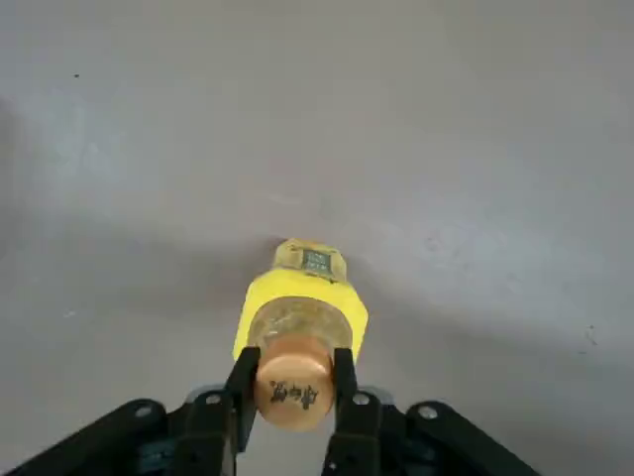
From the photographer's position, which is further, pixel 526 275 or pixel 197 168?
pixel 526 275

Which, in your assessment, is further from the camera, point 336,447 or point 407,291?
point 407,291

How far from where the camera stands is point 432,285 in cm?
38.2

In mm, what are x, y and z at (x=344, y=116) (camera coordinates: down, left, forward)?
(-124, -25, 374)

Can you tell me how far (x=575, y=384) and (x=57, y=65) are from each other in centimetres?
59.8

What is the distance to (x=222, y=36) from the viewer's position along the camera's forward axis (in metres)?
0.366

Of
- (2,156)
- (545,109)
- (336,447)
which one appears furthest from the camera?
(545,109)

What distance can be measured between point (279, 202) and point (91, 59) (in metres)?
0.222

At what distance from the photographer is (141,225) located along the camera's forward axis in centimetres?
36.2

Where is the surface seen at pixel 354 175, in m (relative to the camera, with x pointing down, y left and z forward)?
(-0.067, -0.035, 0.376)

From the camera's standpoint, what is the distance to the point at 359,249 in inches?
14.84

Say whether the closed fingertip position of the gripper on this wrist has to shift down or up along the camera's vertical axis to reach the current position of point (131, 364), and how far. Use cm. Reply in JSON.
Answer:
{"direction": "down", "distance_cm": 6.4}

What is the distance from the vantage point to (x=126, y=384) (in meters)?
0.362

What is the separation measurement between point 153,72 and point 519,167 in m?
0.371

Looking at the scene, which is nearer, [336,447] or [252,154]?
[336,447]

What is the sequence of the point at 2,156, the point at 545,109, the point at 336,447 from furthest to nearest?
the point at 545,109 > the point at 2,156 > the point at 336,447

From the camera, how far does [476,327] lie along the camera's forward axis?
0.386 meters

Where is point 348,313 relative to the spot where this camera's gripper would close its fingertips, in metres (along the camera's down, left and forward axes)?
(-0.017, -0.022, 0.027)

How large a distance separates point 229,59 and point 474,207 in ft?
0.919

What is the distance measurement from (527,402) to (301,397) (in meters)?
0.354

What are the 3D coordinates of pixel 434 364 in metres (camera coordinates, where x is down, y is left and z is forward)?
(0.121, -0.116, 0.383)

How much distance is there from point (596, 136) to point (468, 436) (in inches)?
16.59

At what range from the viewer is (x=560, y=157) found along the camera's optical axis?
39.0 cm

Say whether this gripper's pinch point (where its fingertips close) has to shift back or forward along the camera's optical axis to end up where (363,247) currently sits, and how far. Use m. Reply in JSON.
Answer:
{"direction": "forward", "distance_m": 0.221}

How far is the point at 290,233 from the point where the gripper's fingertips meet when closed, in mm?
225

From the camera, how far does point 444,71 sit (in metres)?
0.381

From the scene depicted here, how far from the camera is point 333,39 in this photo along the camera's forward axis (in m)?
0.373
